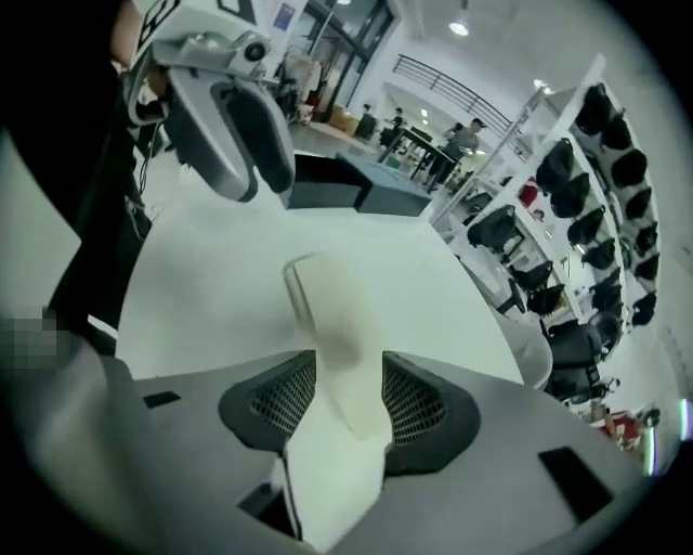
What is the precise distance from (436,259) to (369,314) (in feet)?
0.839

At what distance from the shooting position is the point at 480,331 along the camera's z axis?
10.83 inches

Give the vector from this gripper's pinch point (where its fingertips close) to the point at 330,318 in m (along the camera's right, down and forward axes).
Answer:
(-0.012, -0.004, 0.067)

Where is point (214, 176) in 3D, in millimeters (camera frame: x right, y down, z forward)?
(-76, -55, 70)

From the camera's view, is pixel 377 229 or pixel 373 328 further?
pixel 377 229

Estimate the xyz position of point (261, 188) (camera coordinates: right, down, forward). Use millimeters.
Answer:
(-152, -149, 251)

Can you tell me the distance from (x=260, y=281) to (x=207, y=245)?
82mm

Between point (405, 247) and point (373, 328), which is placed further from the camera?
point (405, 247)

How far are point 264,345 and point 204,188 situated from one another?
0.866ft

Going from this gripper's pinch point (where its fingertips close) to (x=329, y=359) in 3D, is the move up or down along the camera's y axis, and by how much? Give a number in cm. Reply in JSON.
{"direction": "down", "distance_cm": 3.1}

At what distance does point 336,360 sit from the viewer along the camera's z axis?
5.90 inches

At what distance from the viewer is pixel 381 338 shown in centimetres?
18.4

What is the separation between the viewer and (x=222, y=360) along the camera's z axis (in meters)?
0.109

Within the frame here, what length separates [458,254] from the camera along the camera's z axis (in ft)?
2.598

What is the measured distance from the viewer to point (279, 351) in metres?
0.134

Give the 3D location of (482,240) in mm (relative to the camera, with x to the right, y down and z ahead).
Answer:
(622, -151, 630)

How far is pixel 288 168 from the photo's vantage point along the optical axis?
0.377 feet

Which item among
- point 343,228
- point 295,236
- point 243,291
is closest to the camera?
point 243,291

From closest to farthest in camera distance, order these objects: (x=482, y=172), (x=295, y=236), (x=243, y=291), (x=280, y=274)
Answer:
(x=243, y=291) → (x=280, y=274) → (x=295, y=236) → (x=482, y=172)

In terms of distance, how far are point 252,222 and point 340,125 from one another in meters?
5.704

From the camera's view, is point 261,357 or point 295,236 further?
point 295,236

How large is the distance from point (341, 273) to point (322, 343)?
0.305 feet

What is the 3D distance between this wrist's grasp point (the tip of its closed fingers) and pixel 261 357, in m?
0.075

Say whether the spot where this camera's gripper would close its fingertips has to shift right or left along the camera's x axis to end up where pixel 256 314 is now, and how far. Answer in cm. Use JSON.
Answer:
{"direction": "left", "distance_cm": 8.1}

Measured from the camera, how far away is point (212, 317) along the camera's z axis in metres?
0.124

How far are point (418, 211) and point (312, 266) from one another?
0.380m

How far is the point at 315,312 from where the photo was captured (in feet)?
0.559
